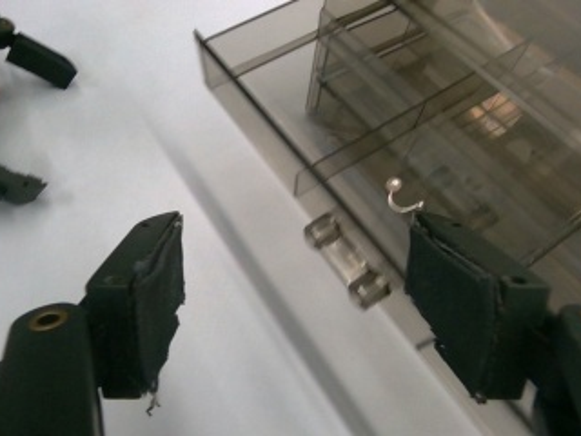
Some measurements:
**Report the depth value at point 35,257.**
21.3 centimeters

**Report the depth value at point 78,138.**
25.5 centimeters

**Report the depth value at point 68,111.**
26.5 centimeters

**Report the depth value at point 329,224.**
13.6 centimeters

**Report the depth value at point 393,280.**
12.2 centimeters

**Report the depth value at point 349,304.**
21.4 centimeters

